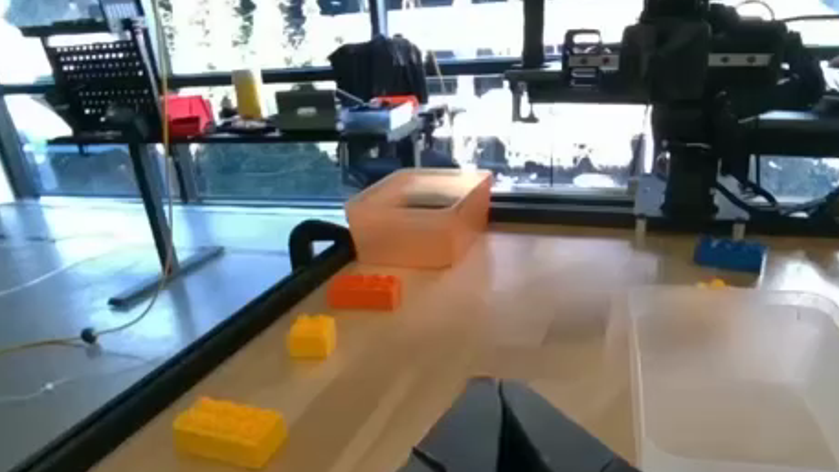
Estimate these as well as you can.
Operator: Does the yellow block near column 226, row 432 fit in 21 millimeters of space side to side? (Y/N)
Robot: N
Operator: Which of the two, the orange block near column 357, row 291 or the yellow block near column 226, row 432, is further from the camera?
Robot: orange block
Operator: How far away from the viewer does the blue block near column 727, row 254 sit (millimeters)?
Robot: 609
